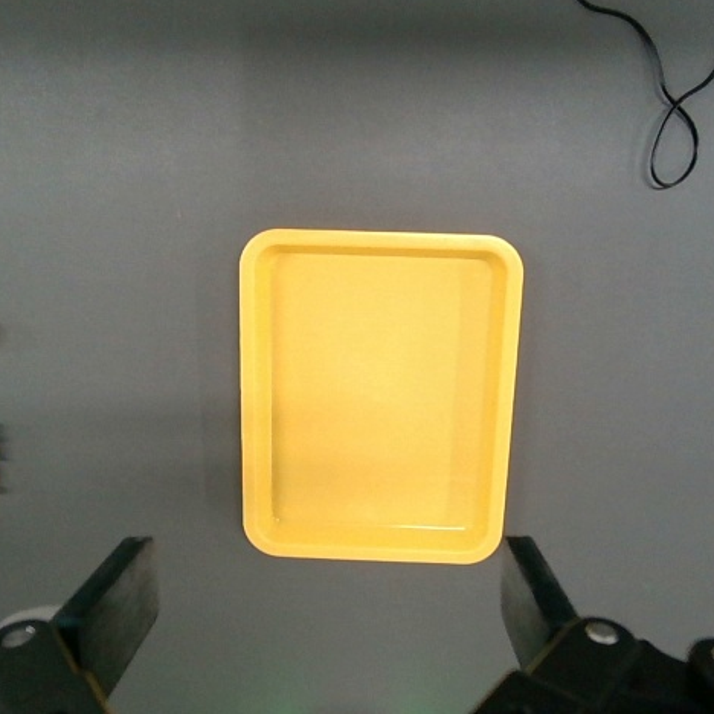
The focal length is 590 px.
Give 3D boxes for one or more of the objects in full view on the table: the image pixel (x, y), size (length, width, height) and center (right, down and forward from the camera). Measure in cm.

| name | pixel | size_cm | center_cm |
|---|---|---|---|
| yellow plastic tray | [379, 369] | [33.0, 26.3, 3.0] | [2.0, 4.5, 59.0] |

